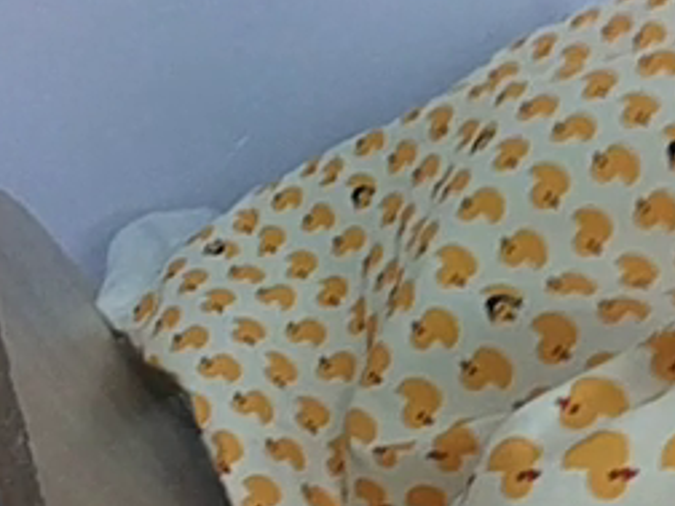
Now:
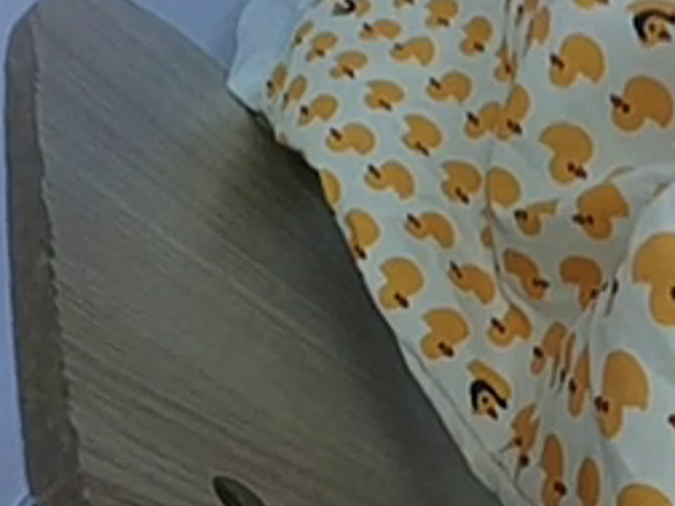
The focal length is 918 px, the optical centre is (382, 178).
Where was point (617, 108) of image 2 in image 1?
[465, 371]
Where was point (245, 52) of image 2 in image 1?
[115, 276]
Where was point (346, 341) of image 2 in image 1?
out of view
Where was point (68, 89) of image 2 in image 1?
[7, 290]
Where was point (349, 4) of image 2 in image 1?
[219, 246]
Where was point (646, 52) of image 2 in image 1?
[494, 328]
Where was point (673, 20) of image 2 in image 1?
[519, 304]
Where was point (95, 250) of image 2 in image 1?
[45, 435]
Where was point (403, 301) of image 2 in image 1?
out of view
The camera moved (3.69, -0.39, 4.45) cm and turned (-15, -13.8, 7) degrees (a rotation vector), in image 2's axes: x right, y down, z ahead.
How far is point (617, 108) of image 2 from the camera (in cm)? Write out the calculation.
In image 1: (465, 371)
Lens distortion: small
With the camera's turn undone = (465, 371) rotated by (15, 13.8, -7) degrees = (704, 105)
Shift in x = 704 - 617 = 87 px
Pixels from centre = 704 - 382 = 322 px
Depth = (focal length · move right - pixels from centre · move ahead) / shift = (918 · 3.69 - 322 · 4.45) / 87 = (3387.42 - 1432.9) / 87 = 1954.52 / 87 = 22.5 cm
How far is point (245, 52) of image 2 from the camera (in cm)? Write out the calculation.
In image 1: (115, 276)
Lens distortion: too large to triangulate
Estimated depth ≈ 40.1 cm
